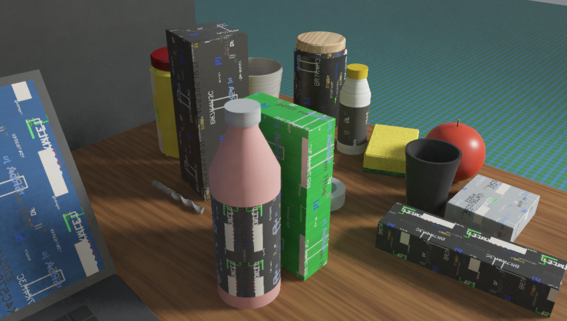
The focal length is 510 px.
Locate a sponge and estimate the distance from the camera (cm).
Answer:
[388, 150], 71.4 cm

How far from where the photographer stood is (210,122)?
0.608 meters

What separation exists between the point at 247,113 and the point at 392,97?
2.253 metres

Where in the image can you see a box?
(204, 92)

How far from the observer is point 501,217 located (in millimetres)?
577

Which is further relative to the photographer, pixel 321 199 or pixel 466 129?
pixel 466 129

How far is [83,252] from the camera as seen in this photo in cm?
49.9

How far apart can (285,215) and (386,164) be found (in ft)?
0.806

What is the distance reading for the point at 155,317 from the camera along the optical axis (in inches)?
18.33

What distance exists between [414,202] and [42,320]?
0.422 metres

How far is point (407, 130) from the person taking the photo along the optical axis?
30.35 inches

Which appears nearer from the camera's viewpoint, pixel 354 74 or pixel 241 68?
pixel 241 68

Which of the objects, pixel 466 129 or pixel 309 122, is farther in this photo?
pixel 466 129

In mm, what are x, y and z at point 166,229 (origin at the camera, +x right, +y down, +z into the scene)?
(-137, 81, 601)

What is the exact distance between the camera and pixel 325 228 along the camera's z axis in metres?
0.522

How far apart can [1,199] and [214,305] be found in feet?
0.713

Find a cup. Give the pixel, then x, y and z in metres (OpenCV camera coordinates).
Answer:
[429, 175], at (0.169, 0.017, 0.592)

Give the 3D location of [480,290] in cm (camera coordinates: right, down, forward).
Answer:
(19.8, 13.1, 51.4)

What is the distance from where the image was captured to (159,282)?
52.3 centimetres

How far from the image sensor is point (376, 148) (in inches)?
28.25
